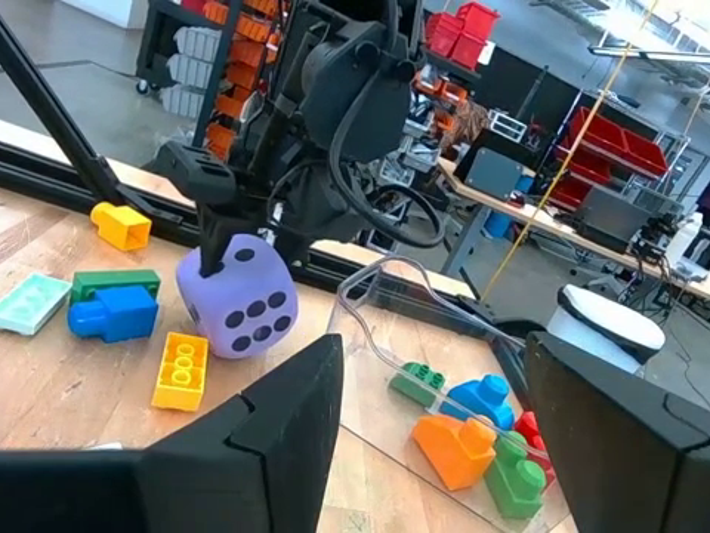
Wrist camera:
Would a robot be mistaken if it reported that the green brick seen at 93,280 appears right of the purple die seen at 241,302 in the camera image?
yes
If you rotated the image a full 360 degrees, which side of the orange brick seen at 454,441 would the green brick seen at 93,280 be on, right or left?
left
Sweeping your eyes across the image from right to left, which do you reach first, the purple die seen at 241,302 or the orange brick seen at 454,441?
the orange brick
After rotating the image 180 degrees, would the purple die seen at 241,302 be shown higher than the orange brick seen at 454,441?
no
